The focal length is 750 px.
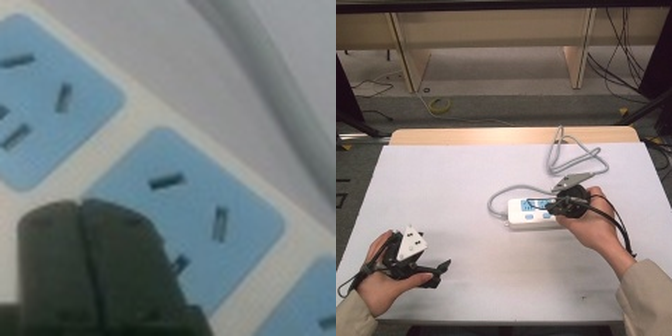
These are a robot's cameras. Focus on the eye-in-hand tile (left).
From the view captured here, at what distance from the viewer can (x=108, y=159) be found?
0.15m

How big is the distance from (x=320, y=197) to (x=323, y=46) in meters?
0.05

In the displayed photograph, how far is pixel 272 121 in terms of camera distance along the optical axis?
0.20 m

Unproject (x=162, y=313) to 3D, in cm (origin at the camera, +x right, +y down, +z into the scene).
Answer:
(-0.1, 1.6, 8.4)

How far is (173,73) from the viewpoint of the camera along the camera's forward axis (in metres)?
0.20

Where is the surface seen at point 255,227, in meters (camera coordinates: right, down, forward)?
(0.016, 0.012, 0.153)

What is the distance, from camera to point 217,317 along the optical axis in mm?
142

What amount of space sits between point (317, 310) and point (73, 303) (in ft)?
0.24

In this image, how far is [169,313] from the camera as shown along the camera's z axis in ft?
0.28

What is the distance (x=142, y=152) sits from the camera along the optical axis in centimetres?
15.6

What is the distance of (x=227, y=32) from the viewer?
0.21m

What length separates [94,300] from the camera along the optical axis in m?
0.09

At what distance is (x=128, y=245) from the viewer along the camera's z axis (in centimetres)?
10.0

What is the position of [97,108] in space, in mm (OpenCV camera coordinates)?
(-15, -13, 159)
